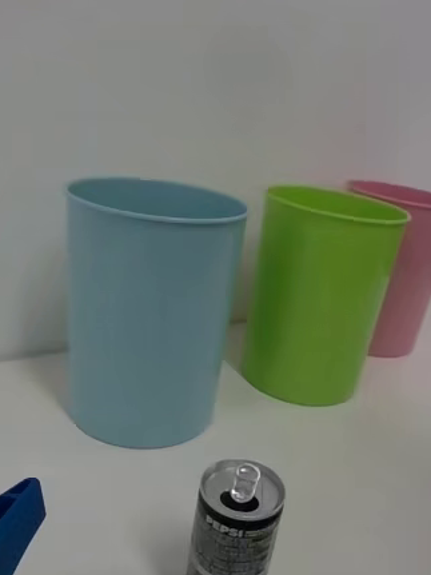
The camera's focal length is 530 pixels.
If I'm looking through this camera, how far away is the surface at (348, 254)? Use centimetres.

52.5 centimetres

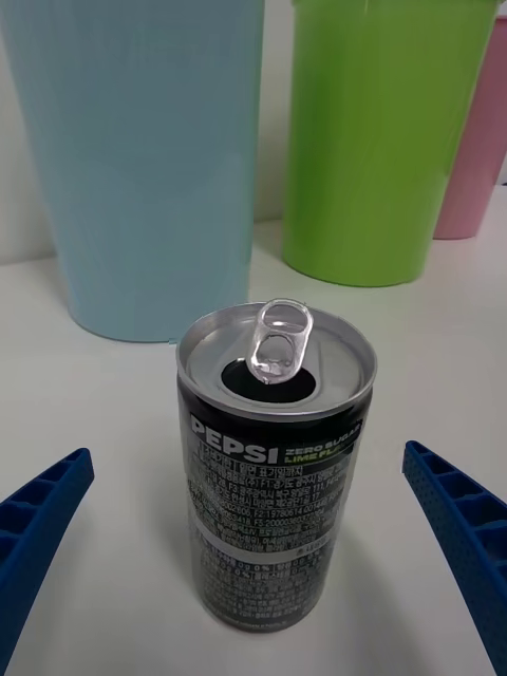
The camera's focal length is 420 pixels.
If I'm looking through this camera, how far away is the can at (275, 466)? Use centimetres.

9.7 centimetres

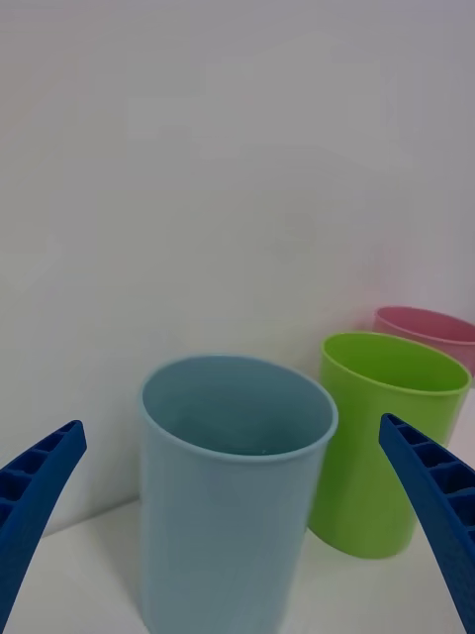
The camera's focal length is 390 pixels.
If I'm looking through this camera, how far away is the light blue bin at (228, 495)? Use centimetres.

26.1 centimetres

